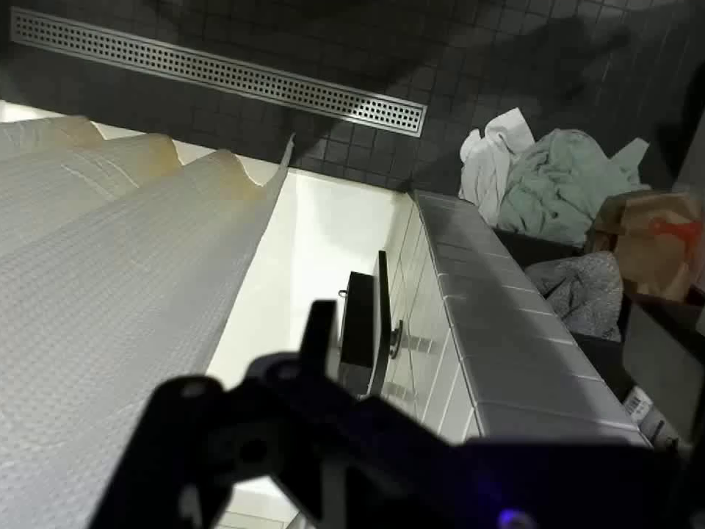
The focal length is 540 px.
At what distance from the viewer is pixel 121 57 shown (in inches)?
40.73

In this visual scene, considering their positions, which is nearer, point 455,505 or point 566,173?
point 455,505

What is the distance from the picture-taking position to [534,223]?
1010mm

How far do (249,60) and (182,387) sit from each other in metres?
1.009

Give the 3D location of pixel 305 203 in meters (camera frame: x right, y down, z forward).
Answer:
(-0.093, -0.123, 1.097)

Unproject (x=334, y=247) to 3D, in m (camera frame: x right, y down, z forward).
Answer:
(-0.036, -0.036, 1.127)

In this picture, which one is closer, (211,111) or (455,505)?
(455,505)

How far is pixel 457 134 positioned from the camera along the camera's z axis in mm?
1038

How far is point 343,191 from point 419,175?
156 millimetres

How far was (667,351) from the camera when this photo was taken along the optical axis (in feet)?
0.440

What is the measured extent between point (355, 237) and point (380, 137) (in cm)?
21.0

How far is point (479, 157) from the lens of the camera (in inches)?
40.28

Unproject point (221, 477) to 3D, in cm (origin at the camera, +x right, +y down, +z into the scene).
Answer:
(-2.6, 4.3, 11.1)

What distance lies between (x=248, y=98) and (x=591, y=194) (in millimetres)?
673

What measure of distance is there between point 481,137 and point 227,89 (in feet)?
1.616

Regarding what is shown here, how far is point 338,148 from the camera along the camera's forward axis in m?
1.058

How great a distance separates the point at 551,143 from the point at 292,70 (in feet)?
1.655

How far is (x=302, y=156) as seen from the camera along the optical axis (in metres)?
1.068

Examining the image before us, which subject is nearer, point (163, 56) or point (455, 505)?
point (455, 505)

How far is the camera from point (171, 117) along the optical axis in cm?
106.0

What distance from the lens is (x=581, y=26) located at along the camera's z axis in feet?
3.160
